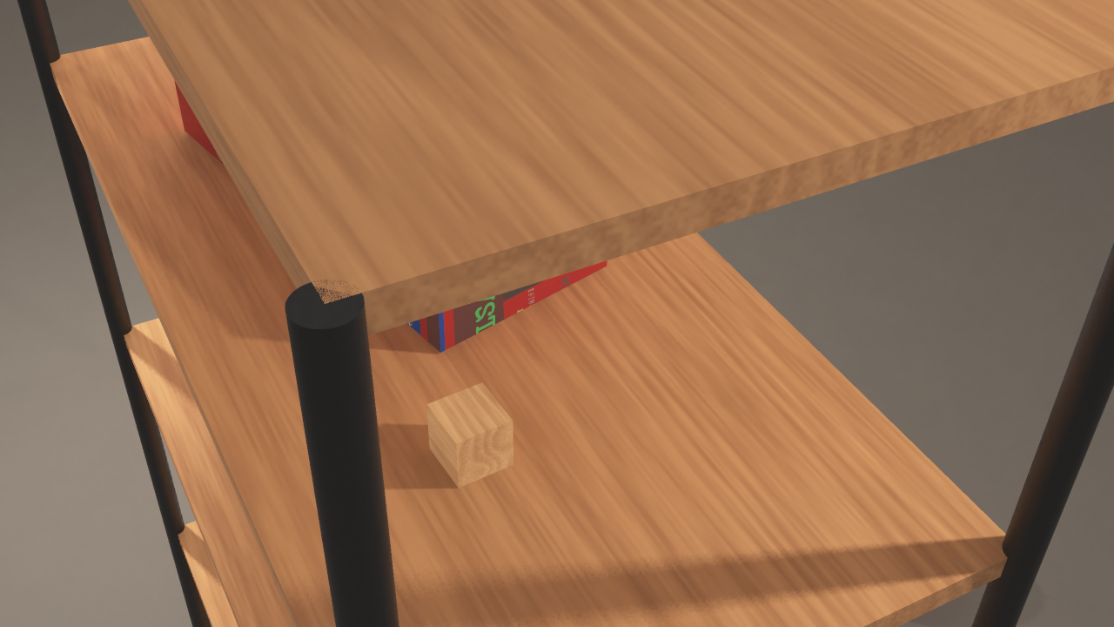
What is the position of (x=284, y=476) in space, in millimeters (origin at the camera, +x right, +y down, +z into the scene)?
(-85, 51, 390)

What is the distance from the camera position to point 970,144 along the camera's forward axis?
245 mm

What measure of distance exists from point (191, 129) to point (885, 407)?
2.583ft

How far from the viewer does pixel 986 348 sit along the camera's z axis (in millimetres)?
1220

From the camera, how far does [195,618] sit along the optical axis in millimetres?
856

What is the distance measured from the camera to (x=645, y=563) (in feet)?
1.200

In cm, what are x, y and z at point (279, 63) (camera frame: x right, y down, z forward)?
(-5.5, -4.9, 24.9)

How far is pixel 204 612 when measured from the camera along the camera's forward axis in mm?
858

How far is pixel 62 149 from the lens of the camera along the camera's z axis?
61.7 centimetres

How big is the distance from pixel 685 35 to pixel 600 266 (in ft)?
0.703

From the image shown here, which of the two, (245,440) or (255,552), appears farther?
(255,552)

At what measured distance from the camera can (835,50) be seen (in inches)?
10.09

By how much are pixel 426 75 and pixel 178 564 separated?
25.57 inches

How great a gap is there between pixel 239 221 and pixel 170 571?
0.589 m

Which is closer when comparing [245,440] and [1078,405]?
[1078,405]

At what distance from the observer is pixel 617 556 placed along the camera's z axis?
36.8 centimetres

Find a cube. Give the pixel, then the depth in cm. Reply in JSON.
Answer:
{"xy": [470, 434], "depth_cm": 37.8}

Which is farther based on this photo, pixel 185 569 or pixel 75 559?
pixel 75 559
